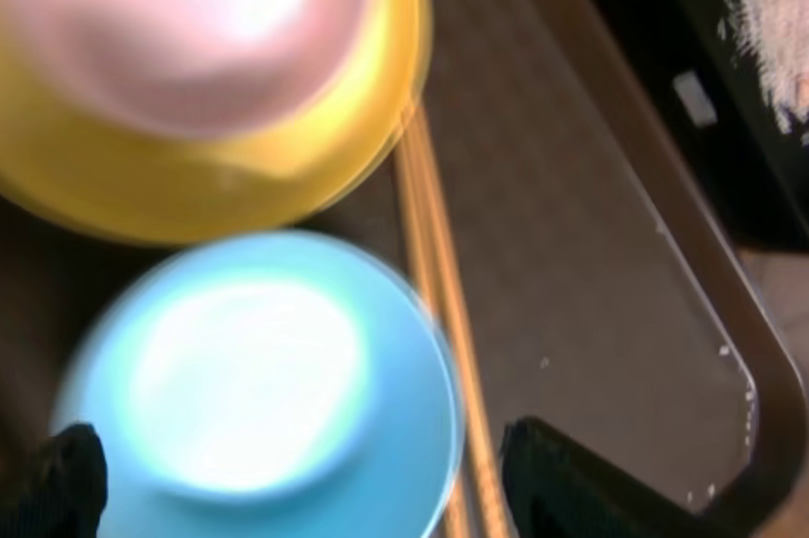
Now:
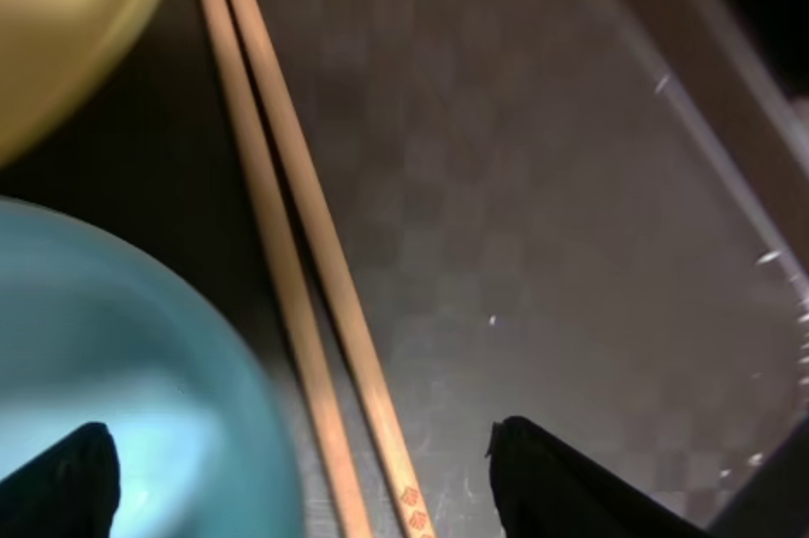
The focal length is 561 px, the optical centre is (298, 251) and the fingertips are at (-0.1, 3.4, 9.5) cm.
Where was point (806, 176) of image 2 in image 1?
[751, 298]
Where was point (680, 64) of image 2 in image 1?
[670, 220]
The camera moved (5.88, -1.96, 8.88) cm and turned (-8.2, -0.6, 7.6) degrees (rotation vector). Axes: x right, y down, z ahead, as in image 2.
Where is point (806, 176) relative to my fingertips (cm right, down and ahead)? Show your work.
Match in image 1: (751, 298)
Lens distortion: small
Without the rotation = (751, 298) rotated by (8.2, 0.6, -7.6) degrees = (760, 156)
Parallax in x = 760 − 806 = -46 px
Pixels from centre = 760 − 298 = 462 px
Depth = (focal length × move right − pixels from centre × move ahead) / parallax = (561 × 5.88 − 462 × 8.88) / (-46) = (3298.68 − 4102.56) / (-46) = -803.88 / (-46) = 17.5 cm
Right of the camera ≈ 16.1 cm
Down from the camera ≈ -2.4 cm
Offset = (right, down, depth) − fingertips = (16.1, -2.4, 17.5) − (-0.1, 3.4, 9.5) = (16.2, -5.8, 8.0) cm
Would the fingertips close on that exact spot? no
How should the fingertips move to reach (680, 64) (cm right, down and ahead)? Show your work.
Match in image 1: (670, 220)
Lens distortion: small
Without the rotation = (670, 220) rotated by (8.2, 0.6, -7.6) degrees = (675, 87)
Parallax in y = 87 − 64 = 23 px
Pixels from centre = 87 − 251 = -164 px
Depth = (focal length × move down − pixels from centre × move ahead) / parallax = (561 × (-1.96) − (-164) × 8.88) / 23 = (-1099.56 − (-1456.32)) / 23 = 356.76 / 23 = 15.5 cm
Right of the camera = (x − centre x) × depth / focal length = (680 − 298) × 15.5 / 561 = 10.6 cm
Down from the camera = (y − centre y) × depth / focal length = (64 − 251) × 15.5 / 561 = -5.2 cm
Offset = (right, down, depth) − fingertips = (10.6, -5.2, 15.5) − (-0.1, 3.4, 9.5) = (10.7, -8.6, 6.0) cm
Would the fingertips close on that exact spot? no
